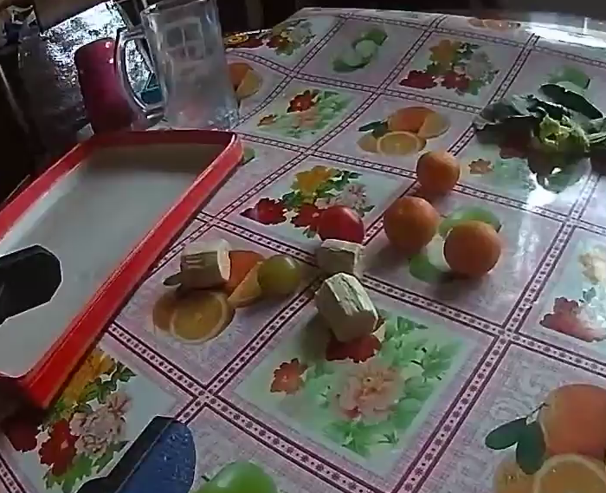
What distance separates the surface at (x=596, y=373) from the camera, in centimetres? About 25 cm.
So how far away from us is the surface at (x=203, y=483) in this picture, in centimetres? The surface at (x=203, y=483) sits about 25 cm away.
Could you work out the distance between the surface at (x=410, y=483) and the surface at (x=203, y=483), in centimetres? ~10 cm
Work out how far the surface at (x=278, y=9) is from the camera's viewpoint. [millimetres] Depth: 1963 mm.
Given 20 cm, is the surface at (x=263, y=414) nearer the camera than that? No.
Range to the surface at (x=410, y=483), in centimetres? The depth is 23 cm.
